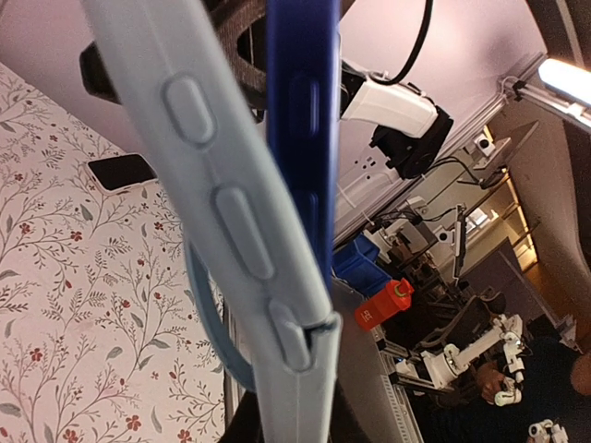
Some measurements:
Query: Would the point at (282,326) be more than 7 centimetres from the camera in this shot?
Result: no
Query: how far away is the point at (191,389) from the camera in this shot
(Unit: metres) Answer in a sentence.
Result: Seen from the camera, the point at (191,389) lies at a depth of 0.34 metres.
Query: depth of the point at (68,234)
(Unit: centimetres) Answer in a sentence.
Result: The estimated depth of the point at (68,234) from the camera is 35 centimetres.
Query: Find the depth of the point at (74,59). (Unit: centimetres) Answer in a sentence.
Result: The point at (74,59) lies at roughly 47 centimetres from the camera.
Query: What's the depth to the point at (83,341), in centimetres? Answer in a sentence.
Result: Seen from the camera, the point at (83,341) lies at a depth of 27 centimetres.
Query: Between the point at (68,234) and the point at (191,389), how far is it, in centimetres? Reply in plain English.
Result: Straight-line distance, the point at (191,389) to the point at (68,234): 26 centimetres.
